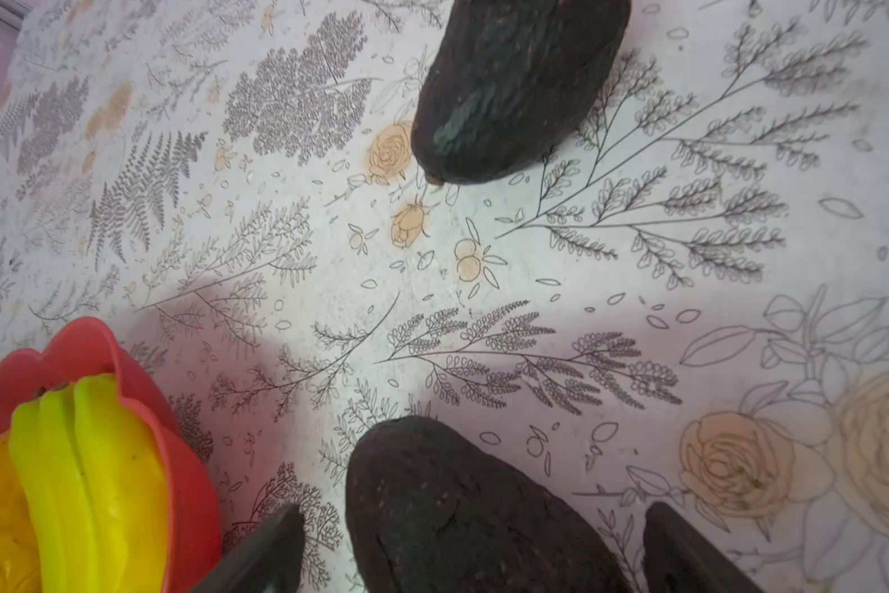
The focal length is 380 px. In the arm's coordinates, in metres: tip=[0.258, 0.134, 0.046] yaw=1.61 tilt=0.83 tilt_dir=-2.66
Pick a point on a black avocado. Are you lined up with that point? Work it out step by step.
Black avocado: at (516, 77)
Going straight down, the gripper lands at: (476, 529)
Offset right in the image ~ 0.017 m
Offset up in the image ~ 0.114 m
Image right, in the arm's axes = (cos(yaw), sin(yaw)) = (cos(1.61), sin(1.61)) = (-0.039, 0.999)
Image up, in the arm's axes = (-sin(yaw), cos(yaw)) = (-0.999, -0.039)
Move = offset right * image right + offset up * image up = 0.017 * (-0.039, 0.999) + 0.114 * (-0.999, -0.039) = (-0.115, 0.013) m
New position = tip + move = (0.258, 0.134) + (-0.115, 0.013) = (0.143, 0.147) m
Distance to move = sqrt((-0.115)**2 + 0.013**2) = 0.116 m
Lined up (within 0.02 m)? 0.116 >= 0.02, so no
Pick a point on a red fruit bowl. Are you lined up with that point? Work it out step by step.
Red fruit bowl: at (85, 352)
Going straight down, the gripper lands at: (476, 529)
Offset right in the image ~ -0.208 m
Offset up in the image ~ 0.055 m
Image right, in the arm's axes = (cos(yaw), sin(yaw)) = (cos(1.61), sin(1.61)) = (-0.039, 0.999)
Image up, in the arm's axes = (-sin(yaw), cos(yaw)) = (-0.999, -0.039)
Move = offset right * image right + offset up * image up = -0.208 * (-0.039, 0.999) + 0.055 * (-0.999, -0.039) = (-0.047, -0.210) m
New position = tip + move = (0.258, 0.134) + (-0.047, -0.210) = (0.211, -0.076) m
Distance to move = sqrt((-0.047)**2 + (-0.210)**2) = 0.215 m
Lined up (within 0.02 m)? 0.215 >= 0.02, so no
